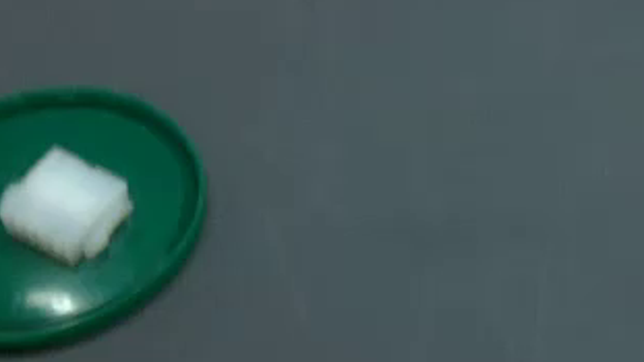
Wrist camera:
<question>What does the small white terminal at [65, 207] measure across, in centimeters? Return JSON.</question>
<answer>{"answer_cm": 2.8}</answer>
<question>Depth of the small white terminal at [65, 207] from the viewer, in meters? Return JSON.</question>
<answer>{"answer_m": 0.335}</answer>
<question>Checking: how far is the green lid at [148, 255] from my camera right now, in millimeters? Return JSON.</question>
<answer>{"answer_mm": 341}</answer>
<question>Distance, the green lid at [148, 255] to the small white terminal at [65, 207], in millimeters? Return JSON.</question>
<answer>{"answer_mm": 25}</answer>
